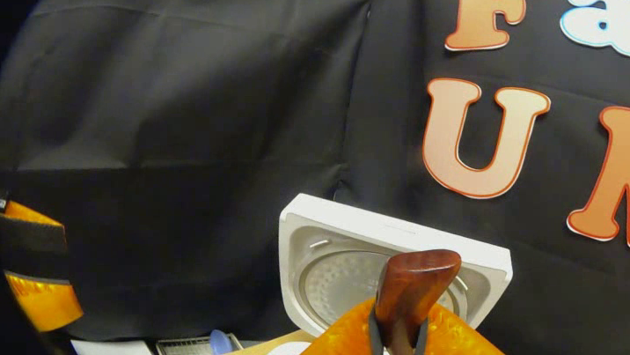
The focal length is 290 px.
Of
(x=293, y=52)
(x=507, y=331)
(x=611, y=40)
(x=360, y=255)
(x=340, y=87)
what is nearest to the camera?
(x=360, y=255)

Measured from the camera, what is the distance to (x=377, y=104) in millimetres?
808

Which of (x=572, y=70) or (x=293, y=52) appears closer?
(x=572, y=70)

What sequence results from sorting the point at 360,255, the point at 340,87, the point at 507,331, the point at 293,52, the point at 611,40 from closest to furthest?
the point at 360,255
the point at 611,40
the point at 507,331
the point at 293,52
the point at 340,87

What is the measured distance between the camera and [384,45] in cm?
77.7

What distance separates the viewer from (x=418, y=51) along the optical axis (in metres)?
0.712

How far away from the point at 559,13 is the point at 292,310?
845mm

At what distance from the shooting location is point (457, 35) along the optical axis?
1.926ft

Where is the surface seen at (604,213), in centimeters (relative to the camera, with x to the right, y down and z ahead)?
(53.7, 8.7, 31.9)

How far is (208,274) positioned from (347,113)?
71.1 centimetres

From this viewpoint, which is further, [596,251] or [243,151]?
[243,151]

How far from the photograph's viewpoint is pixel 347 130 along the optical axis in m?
0.888

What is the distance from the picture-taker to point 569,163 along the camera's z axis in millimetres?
384

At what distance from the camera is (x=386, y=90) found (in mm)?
788

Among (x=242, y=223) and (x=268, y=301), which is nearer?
(x=242, y=223)

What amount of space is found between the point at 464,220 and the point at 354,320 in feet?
1.955

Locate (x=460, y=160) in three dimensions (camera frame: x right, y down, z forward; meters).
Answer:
(0.342, -0.045, 0.603)

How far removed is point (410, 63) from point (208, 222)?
76.2 centimetres

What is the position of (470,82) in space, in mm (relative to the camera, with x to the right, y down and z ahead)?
(361, -266, 569)

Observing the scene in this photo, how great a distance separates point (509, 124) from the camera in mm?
492

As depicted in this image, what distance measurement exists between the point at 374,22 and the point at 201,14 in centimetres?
55.5

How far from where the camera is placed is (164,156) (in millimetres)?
619

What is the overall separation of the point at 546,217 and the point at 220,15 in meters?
0.936
